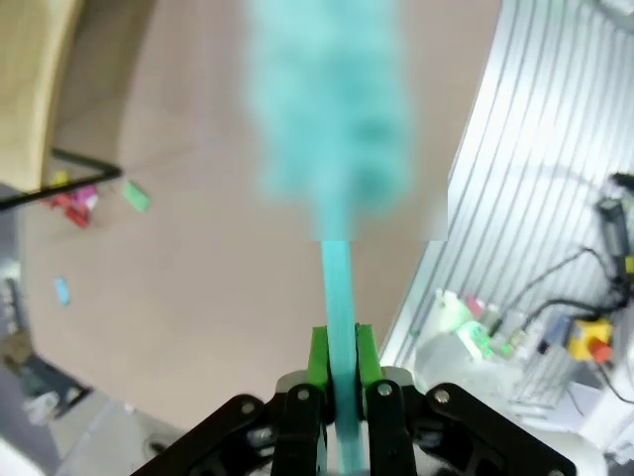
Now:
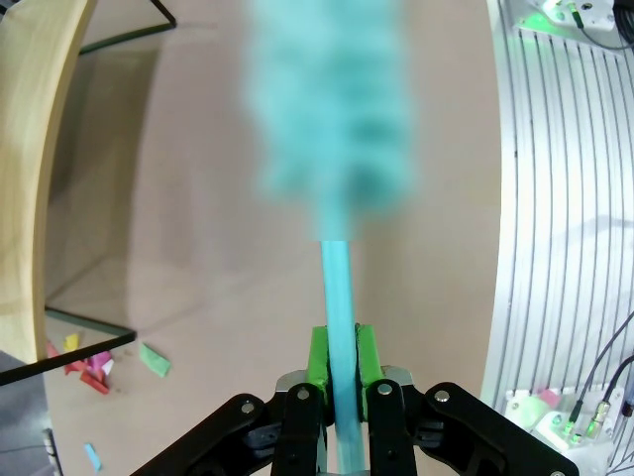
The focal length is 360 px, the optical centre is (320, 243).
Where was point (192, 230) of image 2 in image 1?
[190, 84]
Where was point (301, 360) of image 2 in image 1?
[264, 210]
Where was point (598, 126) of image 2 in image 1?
[584, 88]
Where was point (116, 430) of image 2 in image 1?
[88, 262]
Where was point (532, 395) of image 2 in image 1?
[459, 300]
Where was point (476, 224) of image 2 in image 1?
[439, 130]
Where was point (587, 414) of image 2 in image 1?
[505, 336]
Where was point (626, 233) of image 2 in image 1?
[580, 189]
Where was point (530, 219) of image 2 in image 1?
[494, 144]
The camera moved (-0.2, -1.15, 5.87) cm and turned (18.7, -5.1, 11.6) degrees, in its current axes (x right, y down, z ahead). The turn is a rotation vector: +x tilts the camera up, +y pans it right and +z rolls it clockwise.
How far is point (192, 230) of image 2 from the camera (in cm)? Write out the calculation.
Same point in image 1: (190, 84)
Lens distortion: too large to triangulate
Depth by eye ≈ 37.7 cm
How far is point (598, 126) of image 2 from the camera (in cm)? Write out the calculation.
Same point in image 1: (584, 88)
Lens distortion: too large to triangulate
Depth by eye ≈ 44.5 cm
